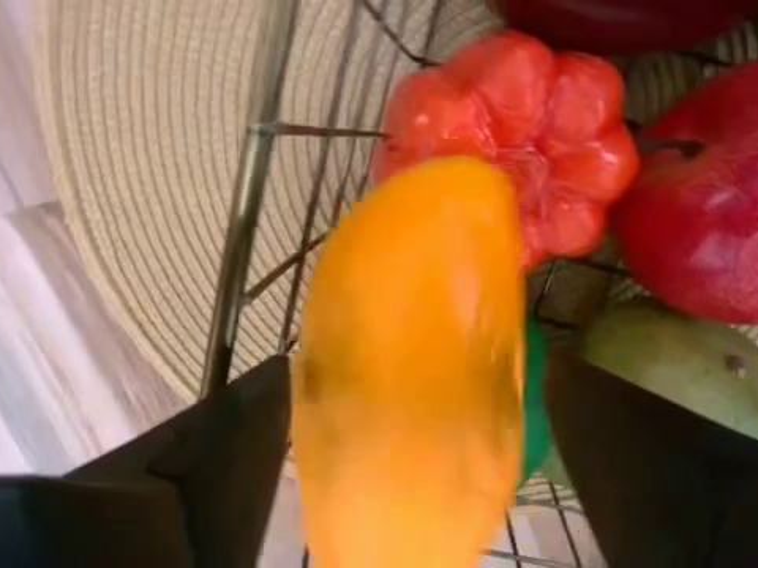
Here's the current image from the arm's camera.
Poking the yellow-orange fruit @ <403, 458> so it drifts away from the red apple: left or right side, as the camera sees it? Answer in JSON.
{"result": "right"}
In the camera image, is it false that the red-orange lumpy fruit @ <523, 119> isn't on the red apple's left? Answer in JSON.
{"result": "yes"}
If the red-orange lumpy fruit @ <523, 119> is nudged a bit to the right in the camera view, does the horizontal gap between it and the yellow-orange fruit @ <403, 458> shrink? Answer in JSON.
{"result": "no"}
